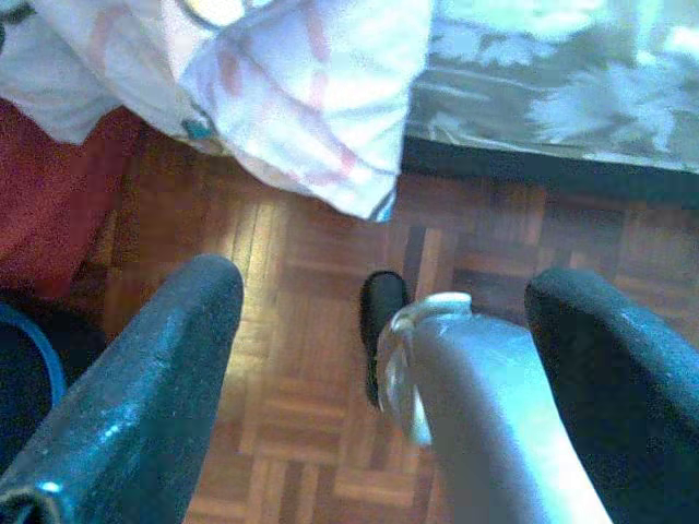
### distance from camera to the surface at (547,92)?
about 33.0 cm

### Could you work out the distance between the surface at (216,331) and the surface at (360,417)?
about 62.6 cm

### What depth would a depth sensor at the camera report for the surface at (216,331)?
about 8.5 cm

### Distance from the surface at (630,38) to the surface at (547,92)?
about 6.8 cm

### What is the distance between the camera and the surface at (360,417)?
about 66.8 cm

